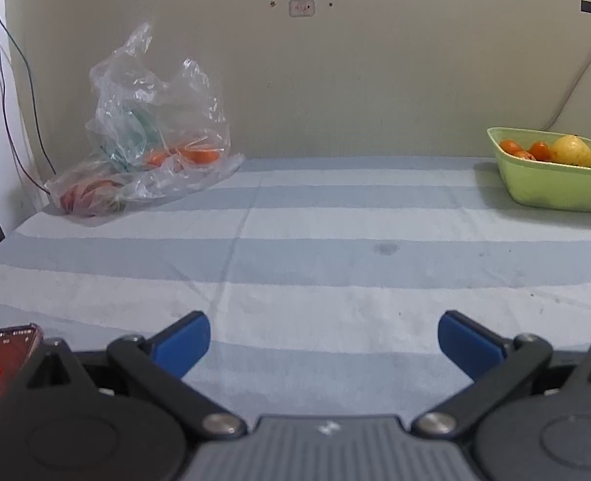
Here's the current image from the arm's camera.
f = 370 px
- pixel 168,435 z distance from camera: 0.056 meters.
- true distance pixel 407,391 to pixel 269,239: 0.196 meters.
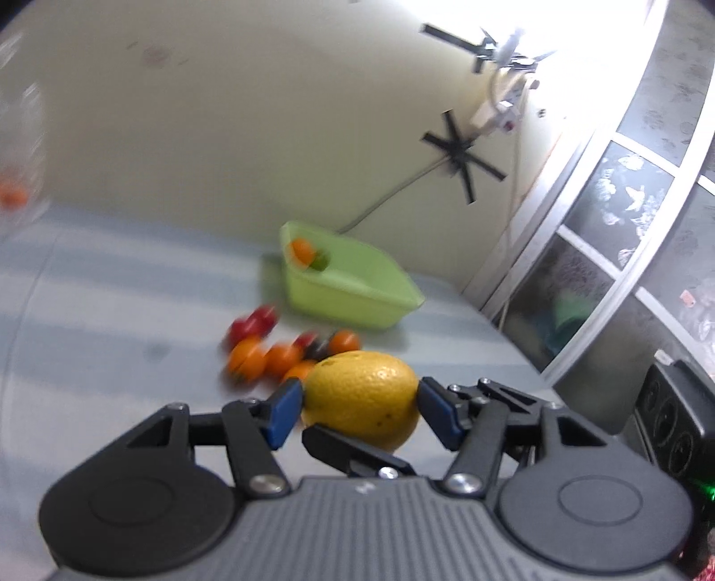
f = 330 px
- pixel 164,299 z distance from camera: 0.282 meters.
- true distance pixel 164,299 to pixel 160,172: 0.212 meters.
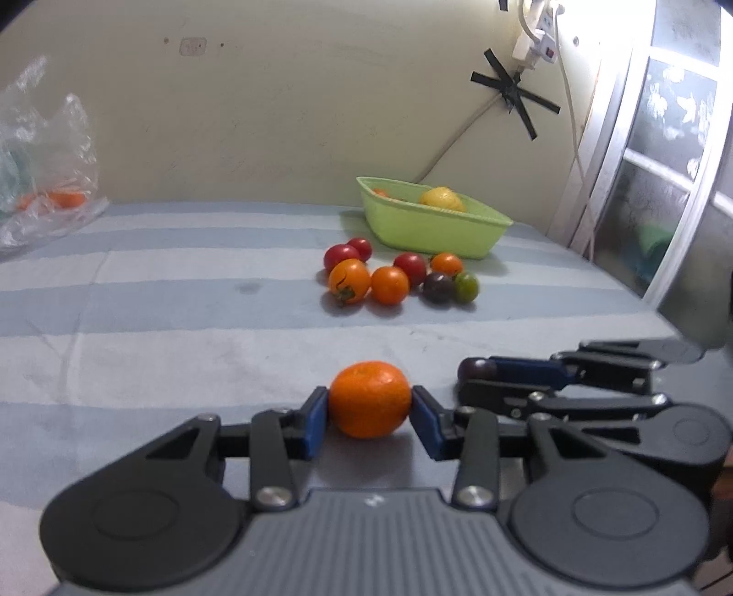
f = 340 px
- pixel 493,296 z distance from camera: 0.329 meters.
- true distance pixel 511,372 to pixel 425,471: 0.084 meters.
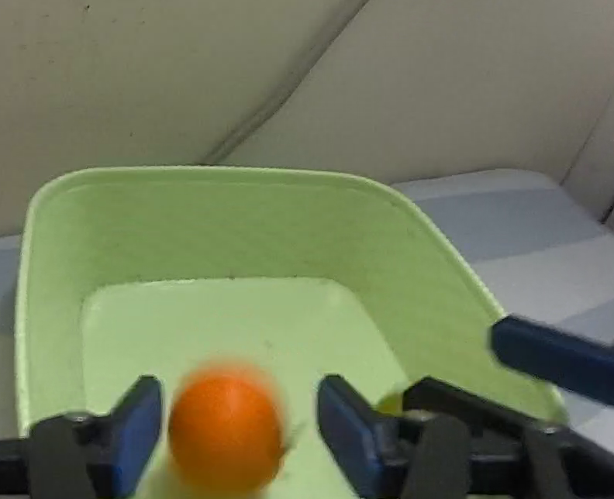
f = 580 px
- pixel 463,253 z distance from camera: 0.364 meters.
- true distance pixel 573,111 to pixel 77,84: 0.437 meters.
